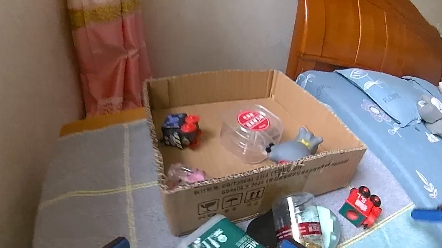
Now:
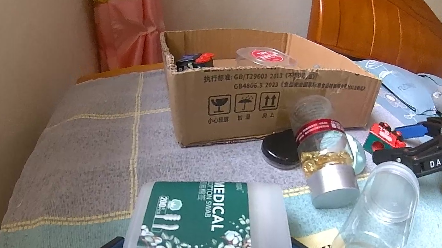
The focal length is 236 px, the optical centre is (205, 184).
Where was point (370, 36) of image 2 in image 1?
[355, 44]
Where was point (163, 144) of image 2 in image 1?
[158, 232]
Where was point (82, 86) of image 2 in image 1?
[68, 142]
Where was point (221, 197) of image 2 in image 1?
out of view
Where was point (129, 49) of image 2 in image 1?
[110, 74]
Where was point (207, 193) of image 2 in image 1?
out of view
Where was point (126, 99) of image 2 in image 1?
[115, 167]
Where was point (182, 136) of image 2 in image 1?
[175, 231]
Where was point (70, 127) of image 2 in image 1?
[67, 206]
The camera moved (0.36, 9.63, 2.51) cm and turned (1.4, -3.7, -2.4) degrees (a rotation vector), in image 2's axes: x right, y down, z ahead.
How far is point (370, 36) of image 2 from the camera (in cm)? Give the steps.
Match in image 1: (355, 44)
Lens distortion: too large to triangulate
Depth by eye ≈ 79.0 cm
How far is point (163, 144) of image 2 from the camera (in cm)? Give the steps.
Match in image 1: (158, 232)
Lens distortion: small
With the camera's turn undone = (158, 232) rotated by (-1.4, 3.7, 2.4) degrees = (171, 236)
Disparity in y = 236 - 144 = 92 px
Pixels from centre = 236 - 184 = 52 px
Depth = (focal length * move down - pixels from centre * move ahead) / disparity = (236 * 9.63 - 52 * 2.51) / 92 = (2272.68 - 130.52) / 92 = 2142.16 / 92 = 23.3 cm
